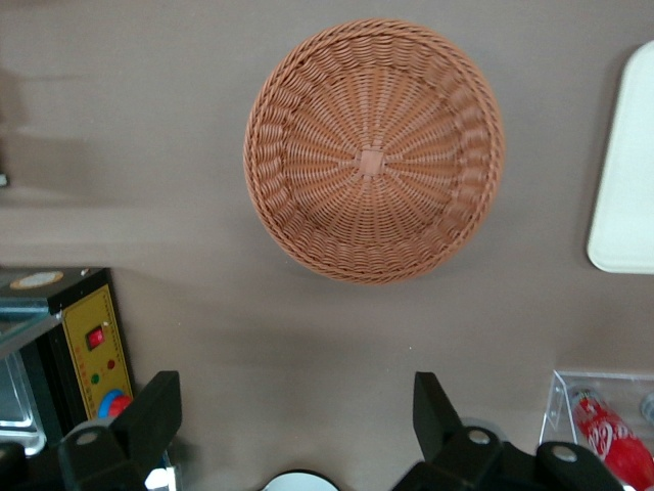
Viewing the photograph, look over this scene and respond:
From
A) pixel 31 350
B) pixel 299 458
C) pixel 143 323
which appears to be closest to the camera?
pixel 31 350

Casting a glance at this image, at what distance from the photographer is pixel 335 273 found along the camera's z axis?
1.606 feet

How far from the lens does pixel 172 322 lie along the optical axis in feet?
1.99

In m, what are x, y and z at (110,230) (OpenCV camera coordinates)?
(-0.317, -0.029, 0.571)

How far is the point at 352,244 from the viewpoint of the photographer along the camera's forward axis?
20.40 inches

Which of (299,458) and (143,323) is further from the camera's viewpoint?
(299,458)

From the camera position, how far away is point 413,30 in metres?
0.41

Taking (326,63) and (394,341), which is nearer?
(326,63)

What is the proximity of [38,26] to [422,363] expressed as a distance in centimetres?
67.6

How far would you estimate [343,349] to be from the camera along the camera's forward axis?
587 millimetres

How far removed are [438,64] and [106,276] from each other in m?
0.53

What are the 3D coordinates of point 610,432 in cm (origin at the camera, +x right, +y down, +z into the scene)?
(33.2, 21.4, 46.6)

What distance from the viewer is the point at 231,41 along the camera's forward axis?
18.77 inches

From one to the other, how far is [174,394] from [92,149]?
51.2cm

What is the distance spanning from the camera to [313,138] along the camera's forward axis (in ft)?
1.61

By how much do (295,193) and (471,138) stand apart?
22.1 cm

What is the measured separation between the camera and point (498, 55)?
0.45 metres

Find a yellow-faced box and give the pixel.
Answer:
[86,348]
